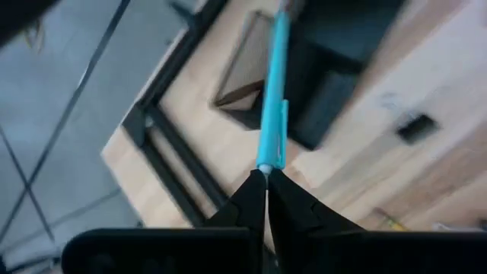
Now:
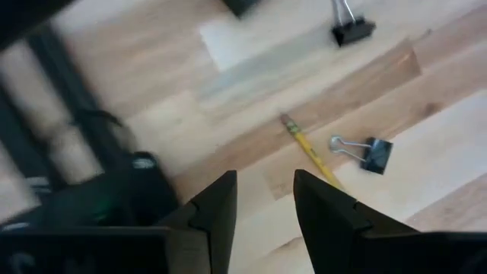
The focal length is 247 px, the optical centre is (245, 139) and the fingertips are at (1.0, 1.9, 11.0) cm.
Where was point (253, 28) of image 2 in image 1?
[329, 150]
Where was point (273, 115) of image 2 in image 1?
[367, 211]
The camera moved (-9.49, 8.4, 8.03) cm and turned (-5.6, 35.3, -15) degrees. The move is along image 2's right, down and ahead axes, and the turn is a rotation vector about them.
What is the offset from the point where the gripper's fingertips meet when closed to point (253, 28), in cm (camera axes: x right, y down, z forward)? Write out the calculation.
Same point in image 1: (329, 150)
Lens distortion: small
Without the rotation = (329, 150) rotated by (5.6, -35.3, 15) degrees = (171, 126)
Shift in y = 126 - 28 = 98 px
Pixels from centre = 126 - 139 = -13 px
Depth = (focal length × move down - pixels from centre × move ahead) / shift = (247 × 8.4 - (-13) × 8.03) / 98 = (2074.8 - (-104.39)) / 98 = 2179.19 / 98 = 22.2 cm
Right of the camera = (x - centre x) × depth / focal length = (253 - 245) × 22.2 / 247 = 0.7 cm
Down from the camera = (y - centre y) × depth / focal length = (28 - 139) × 22.2 / 247 = -10.0 cm
Offset = (right, down, depth) - fingertips = (0.7, -10.0, 22.2) - (1.0, 1.9, 11.0) = (-0.3, -11.9, 11.2) cm
Between the fingers? no
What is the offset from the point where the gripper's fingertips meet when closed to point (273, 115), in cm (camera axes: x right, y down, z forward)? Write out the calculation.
Same point in image 1: (367, 211)
Lens distortion: small
Without the rotation = (367, 211) rotated by (5.6, -35.3, 15) degrees = (189, 188)
Shift in x = 189 - 273 = -84 px
Pixels from centre = 189 - 245 = -56 px
Depth = (focal length × move right - pixels from centre × move ahead) / shift = (247 × (-9.49) - (-56) × 8.03) / (-84) = (-2344.03 - (-449.68)) / (-84) = -1894.35 / (-84) = 22.6 cm
Right of the camera = (x - centre x) × depth / focal length = (273 - 245) × 22.6 / 247 = 2.6 cm
Down from the camera = (y - centre y) × depth / focal length = (115 - 139) × 22.6 / 247 = -2.2 cm
Offset = (right, down, depth) - fingertips = (2.6, -2.2, 22.6) - (1.0, 1.9, 11.0) = (1.6, -4.1, 11.6) cm
Between the fingers? no
